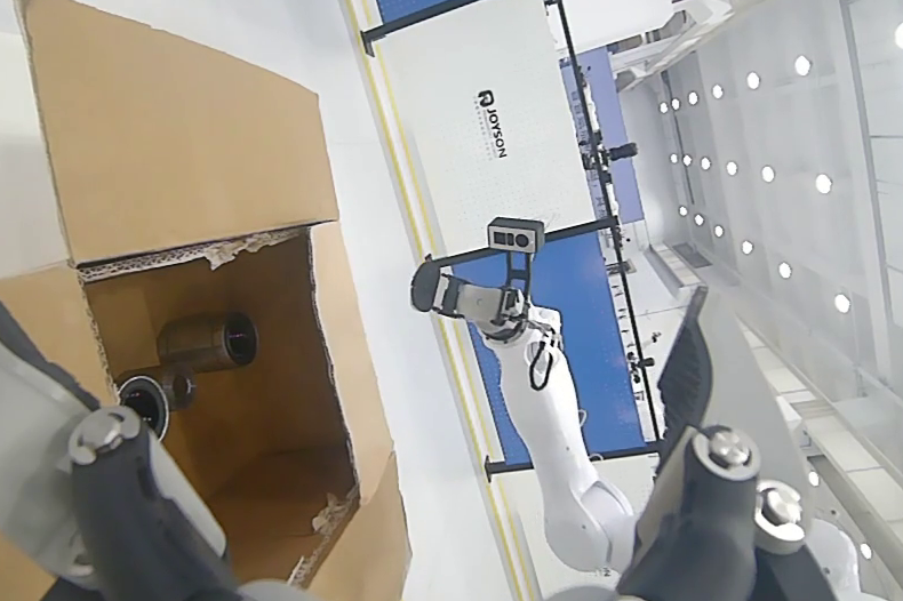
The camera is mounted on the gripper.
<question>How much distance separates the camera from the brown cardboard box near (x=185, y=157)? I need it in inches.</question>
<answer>12.1 in.</answer>
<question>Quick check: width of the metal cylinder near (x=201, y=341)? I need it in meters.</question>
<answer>0.049 m.</answer>
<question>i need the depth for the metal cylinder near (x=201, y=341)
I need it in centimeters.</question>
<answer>45.9 cm.</answer>
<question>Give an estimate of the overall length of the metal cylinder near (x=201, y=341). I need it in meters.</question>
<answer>0.081 m.</answer>
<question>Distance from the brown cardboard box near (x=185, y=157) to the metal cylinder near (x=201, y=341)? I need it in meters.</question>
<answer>0.203 m.</answer>
